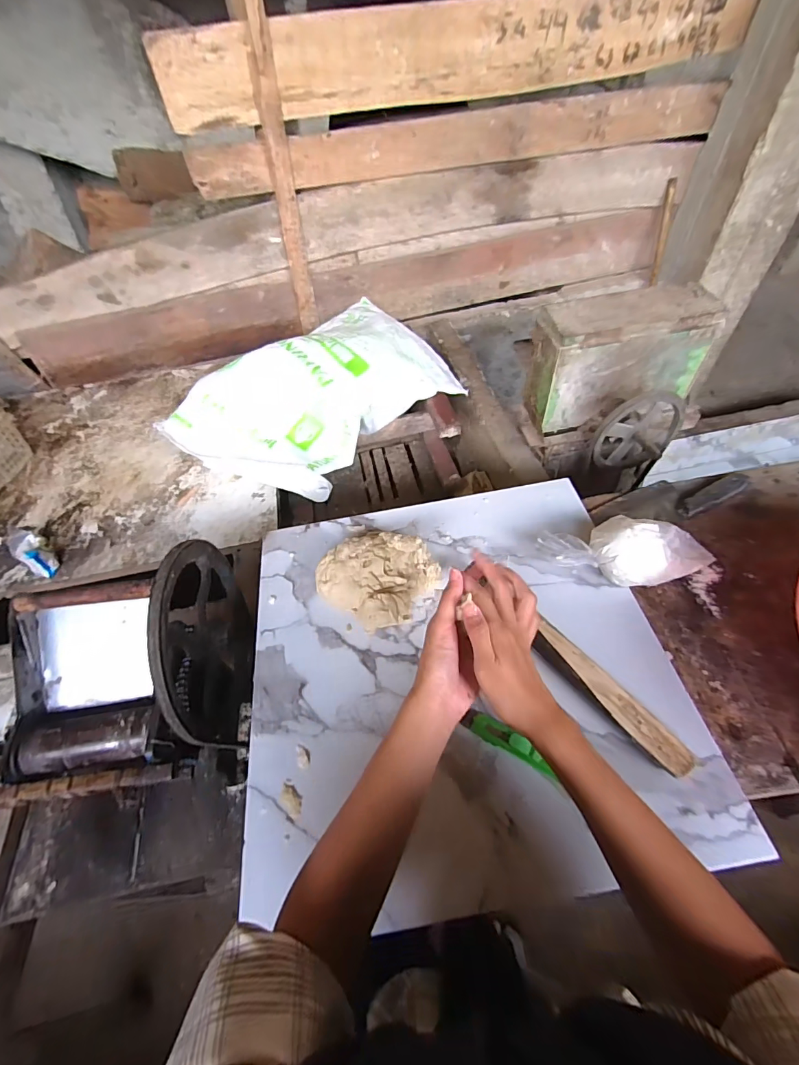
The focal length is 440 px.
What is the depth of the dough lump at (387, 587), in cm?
58.9
